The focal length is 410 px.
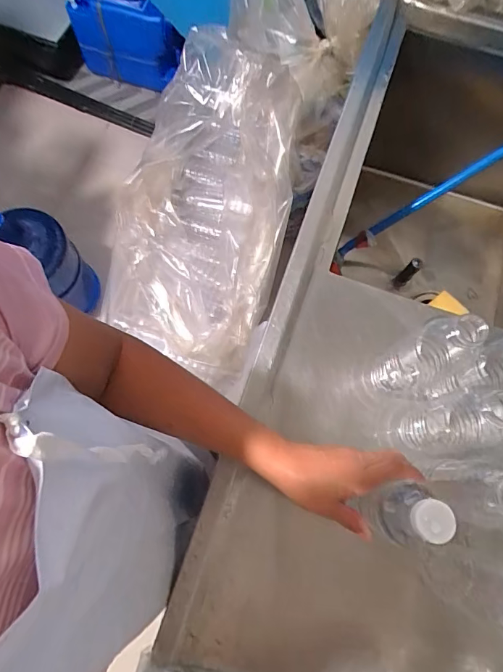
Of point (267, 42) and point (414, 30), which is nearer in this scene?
point (414, 30)

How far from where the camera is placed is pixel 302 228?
630 millimetres

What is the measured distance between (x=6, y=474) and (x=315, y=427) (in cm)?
41.0

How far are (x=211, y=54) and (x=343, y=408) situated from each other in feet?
2.53

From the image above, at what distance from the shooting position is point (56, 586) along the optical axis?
245 millimetres

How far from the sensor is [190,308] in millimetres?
750

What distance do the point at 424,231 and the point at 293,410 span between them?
29.35 inches

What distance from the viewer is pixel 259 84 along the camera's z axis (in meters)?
0.77

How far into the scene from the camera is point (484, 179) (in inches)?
38.72

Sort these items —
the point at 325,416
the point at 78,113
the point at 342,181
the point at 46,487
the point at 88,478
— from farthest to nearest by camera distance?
the point at 78,113 → the point at 342,181 → the point at 325,416 → the point at 88,478 → the point at 46,487

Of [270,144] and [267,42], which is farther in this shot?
[267,42]

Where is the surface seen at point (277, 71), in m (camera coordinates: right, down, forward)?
(0.047, -0.478, 0.746)

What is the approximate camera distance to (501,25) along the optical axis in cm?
77.4

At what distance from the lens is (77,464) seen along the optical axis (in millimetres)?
255

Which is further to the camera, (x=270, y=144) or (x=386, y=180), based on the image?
(x=386, y=180)

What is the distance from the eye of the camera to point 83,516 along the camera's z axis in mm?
261

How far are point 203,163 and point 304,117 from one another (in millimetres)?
352

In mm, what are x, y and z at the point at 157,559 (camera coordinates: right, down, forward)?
(-95, 225, 417)

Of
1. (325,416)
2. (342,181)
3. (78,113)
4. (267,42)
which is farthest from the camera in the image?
(78,113)

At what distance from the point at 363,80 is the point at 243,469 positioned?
0.71m

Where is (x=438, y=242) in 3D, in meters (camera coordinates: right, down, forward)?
(0.481, -0.240, 1.064)

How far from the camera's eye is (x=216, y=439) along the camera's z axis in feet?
1.38

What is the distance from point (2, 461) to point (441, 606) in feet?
1.84
